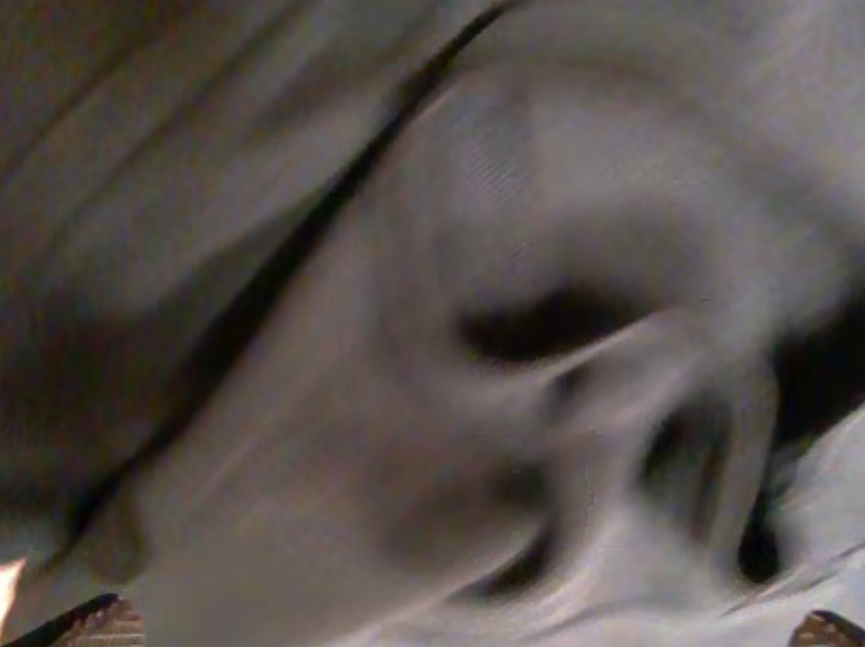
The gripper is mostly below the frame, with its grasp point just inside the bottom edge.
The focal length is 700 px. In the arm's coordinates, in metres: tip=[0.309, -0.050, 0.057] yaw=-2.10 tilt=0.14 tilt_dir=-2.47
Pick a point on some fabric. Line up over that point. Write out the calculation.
Fabric: pixel (517, 344)
Going straight down, the gripper lands at: (425, 394)
Offset right in the image ~ 0.020 m
Offset up in the image ~ 0.011 m
Image right, in the arm's axes = (cos(yaw), sin(yaw)) = (cos(-2.10), sin(-2.10)) = (-0.505, -0.863)
Image up, in the arm's axes = (-sin(yaw), cos(yaw)) = (0.863, -0.505)
Move = offset right * image right + offset up * image up = 0.020 * (-0.505, -0.863) + 0.011 * (0.863, -0.505) = (-0.001, -0.023) m
New position = tip + move = (0.309, -0.050) + (-0.001, -0.023) = (0.308, -0.073) m
Distance to move = sqrt((-0.001)**2 + (-0.023)**2) = 0.023 m
Already lined up (within 0.02 m)? 0.023 >= 0.02, so no
